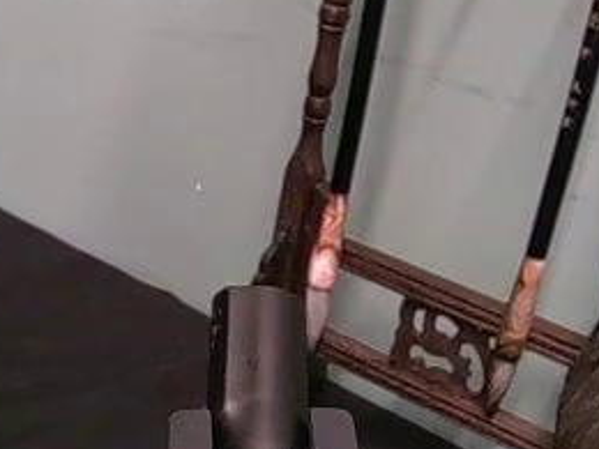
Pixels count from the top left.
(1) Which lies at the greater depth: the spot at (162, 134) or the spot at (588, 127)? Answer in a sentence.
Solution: For the spot at (162, 134) versus the spot at (588, 127), the deeper object is the spot at (162, 134).
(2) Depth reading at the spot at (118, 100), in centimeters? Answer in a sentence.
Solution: The distance from the camera to the spot at (118, 100) comes out to 54.7 centimetres.
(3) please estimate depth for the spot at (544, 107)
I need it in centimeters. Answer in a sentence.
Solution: The estimated depth of the spot at (544, 107) from the camera is 40.1 centimetres.
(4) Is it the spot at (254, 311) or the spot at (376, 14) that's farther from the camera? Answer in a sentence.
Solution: Of the two, the spot at (254, 311) and the spot at (376, 14), the farther is the spot at (376, 14).
